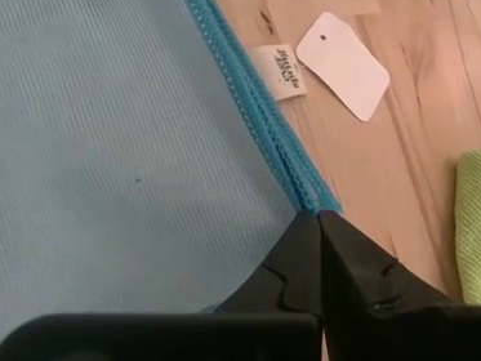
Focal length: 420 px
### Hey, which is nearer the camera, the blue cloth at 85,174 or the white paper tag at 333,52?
blue cloth

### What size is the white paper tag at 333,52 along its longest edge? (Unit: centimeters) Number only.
4.9

